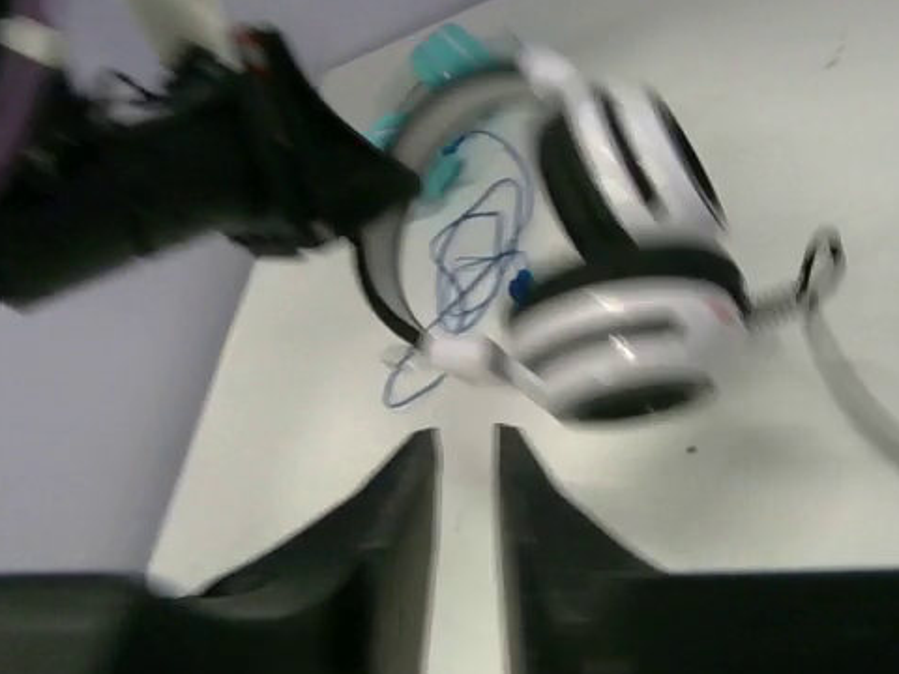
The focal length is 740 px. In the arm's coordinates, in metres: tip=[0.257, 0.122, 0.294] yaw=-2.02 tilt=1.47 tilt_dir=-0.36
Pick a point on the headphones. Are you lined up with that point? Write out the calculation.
Headphones: at (624, 332)
Spot straight below the gripper: (884, 640)
Error right in the picture ~ -0.017 m
Error up in the picture ~ 0.085 m
Picture right, in the arm's axes = (cos(yaw), sin(yaw)) = (cos(-2.02), sin(-2.02)) = (-0.434, -0.901)
Picture up, in the arm's axes = (-sin(yaw), cos(yaw)) = (0.901, -0.434)
Move = error right * picture right + error up * picture up = -0.017 * (-0.434, -0.901) + 0.085 * (0.901, -0.434) = (0.084, -0.022) m
New position = tip + move = (0.257, 0.122) + (0.084, -0.022) = (0.341, 0.100) m
Length of the move = sqrt(0.084**2 + (-0.022)**2) = 0.087 m
Lined up (within 0.02 m)? 0.087 >= 0.02, so no
